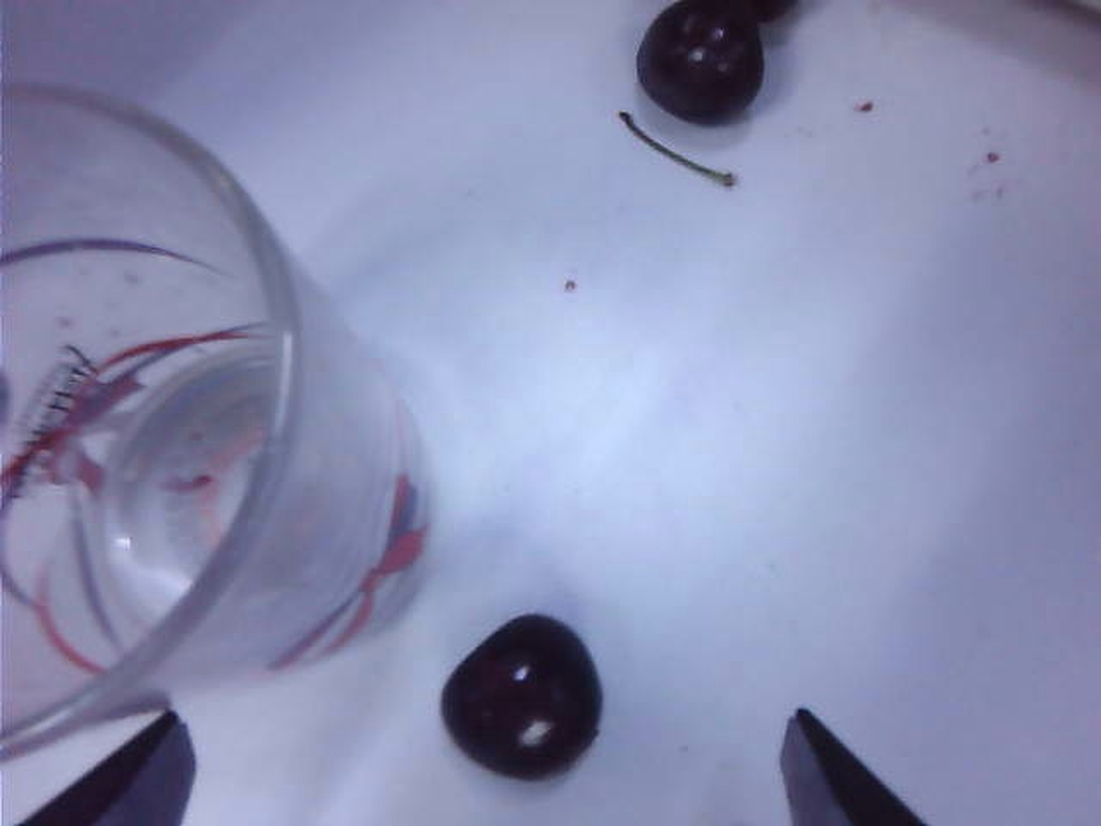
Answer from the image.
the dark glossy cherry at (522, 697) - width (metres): 0.03
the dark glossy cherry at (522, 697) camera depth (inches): 6
